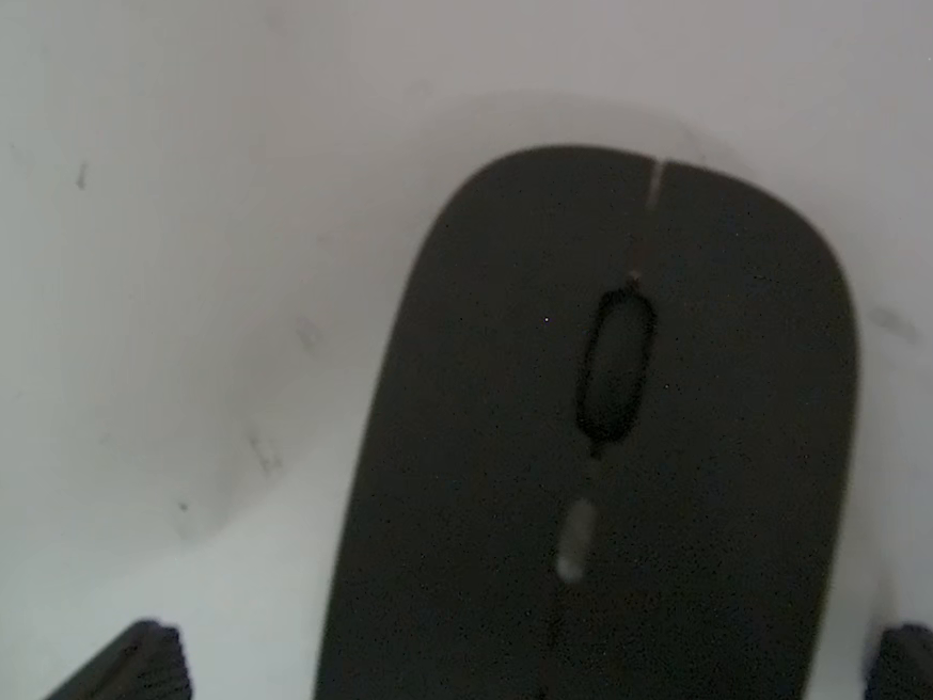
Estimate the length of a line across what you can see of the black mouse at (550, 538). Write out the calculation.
Real span ≈ 5.7 cm
Edges: (349, 502), (826, 588)
Span in pixels = √((826 - 349)² + (588 - 502)²) = 485 px
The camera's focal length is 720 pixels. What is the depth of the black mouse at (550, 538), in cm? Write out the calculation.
Depth = focal length · real span / span in pixels = 720 · 5.7 / 485 = 8.5 cm
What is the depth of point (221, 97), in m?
0.11
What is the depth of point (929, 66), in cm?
9.2
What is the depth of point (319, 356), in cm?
10.9
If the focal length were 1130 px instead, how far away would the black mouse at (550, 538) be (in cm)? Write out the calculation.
Depth = focal length · real span / span in pixels = 1130 · 5.7 / 485 = 13.3 cm
